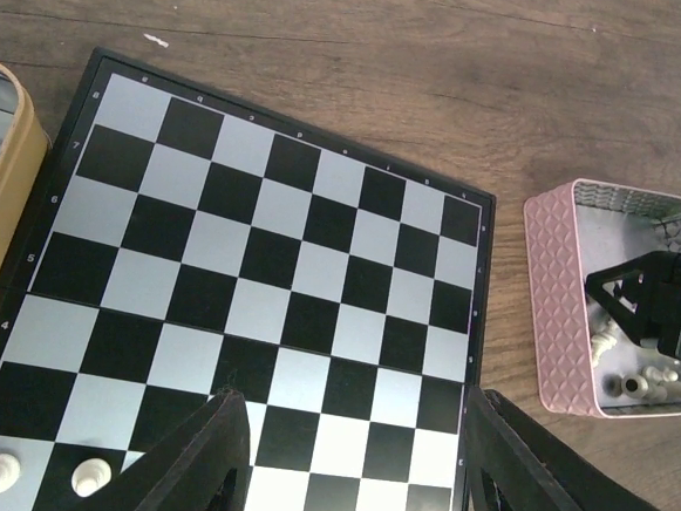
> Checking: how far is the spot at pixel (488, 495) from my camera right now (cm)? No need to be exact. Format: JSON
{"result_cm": 8}
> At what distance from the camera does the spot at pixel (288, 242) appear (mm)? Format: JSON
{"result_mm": 277}
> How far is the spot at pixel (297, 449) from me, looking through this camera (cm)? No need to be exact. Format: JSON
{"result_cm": 25}
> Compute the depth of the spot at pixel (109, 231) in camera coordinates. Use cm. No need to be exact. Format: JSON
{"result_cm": 24}
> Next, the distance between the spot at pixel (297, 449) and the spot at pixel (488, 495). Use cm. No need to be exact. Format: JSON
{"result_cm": 19}
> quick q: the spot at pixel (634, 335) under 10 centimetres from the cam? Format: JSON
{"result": false}
